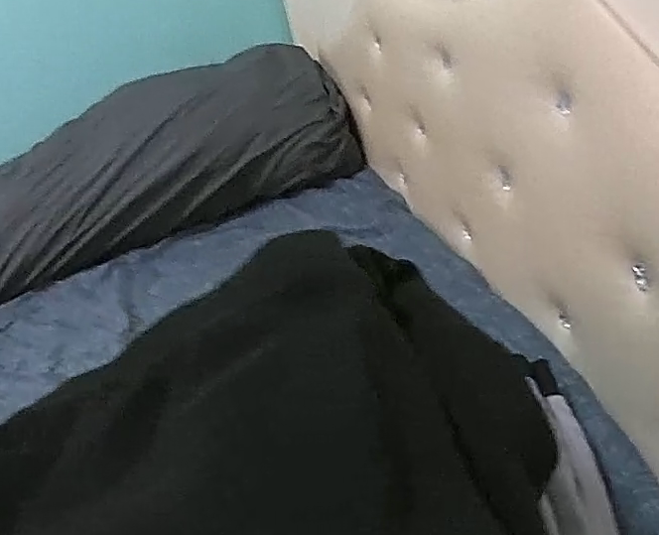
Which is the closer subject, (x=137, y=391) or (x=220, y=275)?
(x=137, y=391)

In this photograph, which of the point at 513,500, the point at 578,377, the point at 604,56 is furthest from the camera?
the point at 578,377

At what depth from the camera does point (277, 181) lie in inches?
39.87

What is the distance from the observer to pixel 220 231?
984 mm

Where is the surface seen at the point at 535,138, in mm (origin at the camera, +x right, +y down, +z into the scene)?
(182, -124, 527)

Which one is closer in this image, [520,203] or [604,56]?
[604,56]

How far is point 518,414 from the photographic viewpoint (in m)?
0.20

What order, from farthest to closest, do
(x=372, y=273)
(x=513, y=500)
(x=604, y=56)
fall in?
(x=604, y=56) > (x=372, y=273) > (x=513, y=500)

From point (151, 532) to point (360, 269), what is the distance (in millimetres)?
153

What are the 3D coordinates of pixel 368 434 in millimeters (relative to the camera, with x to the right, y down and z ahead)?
(12, 51, 185)

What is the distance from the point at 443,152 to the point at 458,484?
60.5 centimetres

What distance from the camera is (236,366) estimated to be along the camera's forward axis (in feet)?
0.79

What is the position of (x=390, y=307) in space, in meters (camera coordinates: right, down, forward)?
(0.027, 0.017, 0.268)

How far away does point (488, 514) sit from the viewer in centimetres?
16.3

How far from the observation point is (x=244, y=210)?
1026 mm

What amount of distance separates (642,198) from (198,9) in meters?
1.10

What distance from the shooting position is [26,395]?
2.372ft

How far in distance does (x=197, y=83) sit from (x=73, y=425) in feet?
2.94

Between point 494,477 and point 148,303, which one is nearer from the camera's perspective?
point 494,477

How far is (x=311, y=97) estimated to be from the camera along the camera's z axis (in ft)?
3.34

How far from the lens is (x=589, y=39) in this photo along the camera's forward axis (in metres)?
0.42

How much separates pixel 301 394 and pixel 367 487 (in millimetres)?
50

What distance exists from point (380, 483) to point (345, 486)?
0.01 m
